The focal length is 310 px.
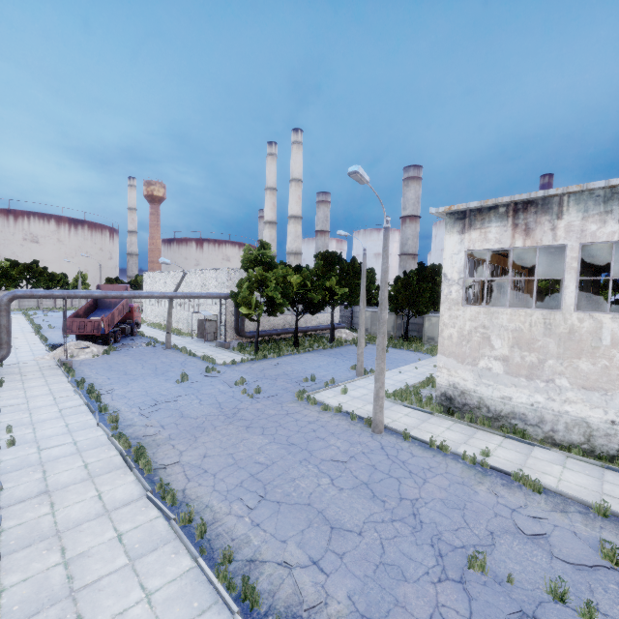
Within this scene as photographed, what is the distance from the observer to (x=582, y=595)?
620 cm

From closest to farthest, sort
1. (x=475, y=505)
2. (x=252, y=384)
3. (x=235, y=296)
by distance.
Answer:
(x=475, y=505)
(x=252, y=384)
(x=235, y=296)

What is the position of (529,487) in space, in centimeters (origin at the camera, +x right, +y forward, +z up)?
(682, 959, -553)

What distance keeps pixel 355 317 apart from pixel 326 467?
125 ft

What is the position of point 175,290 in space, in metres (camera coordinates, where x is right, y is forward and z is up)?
(-11.90, 27.48, 1.67)

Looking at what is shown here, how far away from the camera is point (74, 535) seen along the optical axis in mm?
7297

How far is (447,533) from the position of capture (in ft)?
25.3

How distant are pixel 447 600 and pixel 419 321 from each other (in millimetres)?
36465

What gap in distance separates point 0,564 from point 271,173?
5948cm

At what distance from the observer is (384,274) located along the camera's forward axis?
41.4 feet

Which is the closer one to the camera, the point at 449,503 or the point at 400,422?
the point at 449,503

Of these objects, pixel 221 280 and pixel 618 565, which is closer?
pixel 618 565

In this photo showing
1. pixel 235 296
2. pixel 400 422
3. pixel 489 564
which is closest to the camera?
pixel 489 564

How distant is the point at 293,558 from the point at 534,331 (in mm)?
12214

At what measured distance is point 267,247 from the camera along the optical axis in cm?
2723

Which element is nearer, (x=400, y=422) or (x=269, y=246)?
(x=400, y=422)

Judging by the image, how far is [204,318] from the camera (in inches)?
1275

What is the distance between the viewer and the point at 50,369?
2095 centimetres

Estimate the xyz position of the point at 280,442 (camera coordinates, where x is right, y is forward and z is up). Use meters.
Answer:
(-1.14, 12.01, -5.16)

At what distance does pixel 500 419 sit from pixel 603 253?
808 inches

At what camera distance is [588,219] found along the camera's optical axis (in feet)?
37.8

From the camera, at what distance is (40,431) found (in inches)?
483

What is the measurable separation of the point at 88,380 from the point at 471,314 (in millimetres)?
21917
